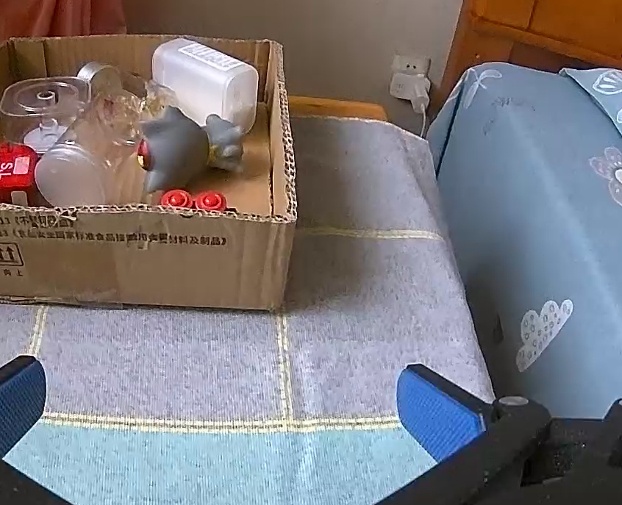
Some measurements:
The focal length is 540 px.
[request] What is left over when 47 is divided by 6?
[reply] The remainder is 5, because 6 times 7 is 42.
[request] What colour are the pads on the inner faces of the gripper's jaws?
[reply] Blue
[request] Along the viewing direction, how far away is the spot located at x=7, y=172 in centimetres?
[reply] 32.2cm
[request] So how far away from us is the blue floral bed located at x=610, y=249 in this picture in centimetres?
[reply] 63.6cm
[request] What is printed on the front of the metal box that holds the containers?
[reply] The box is cardboard, not metal, and its front has Chinese text printed on it.
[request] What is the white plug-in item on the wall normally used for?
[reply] It is normally used to draw electricity from the wall socket to power or charge a device.
